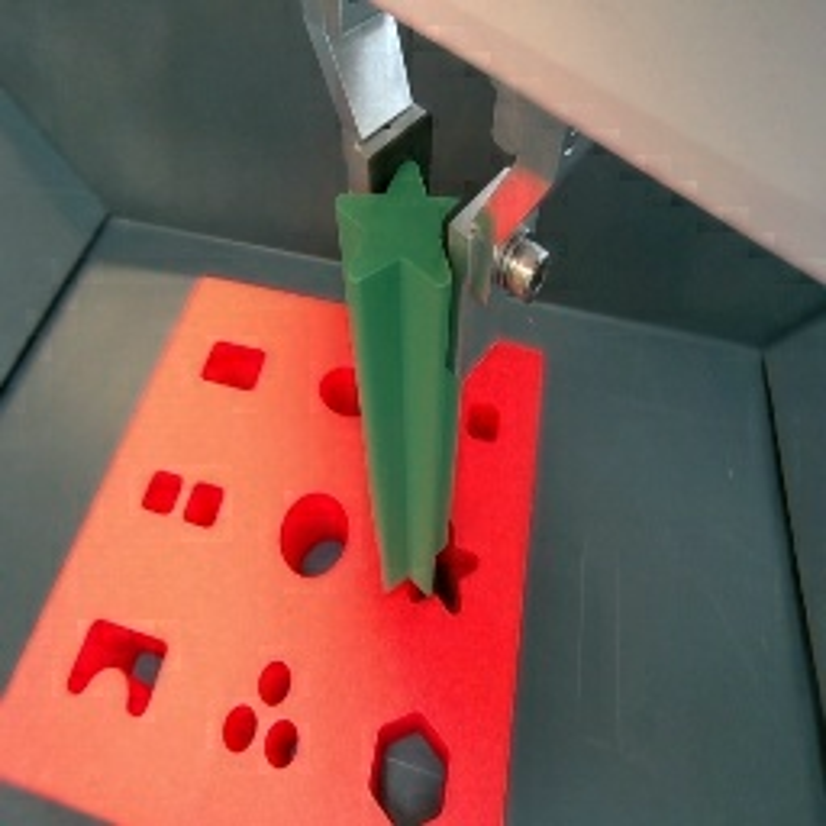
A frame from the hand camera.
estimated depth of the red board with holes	0.239m
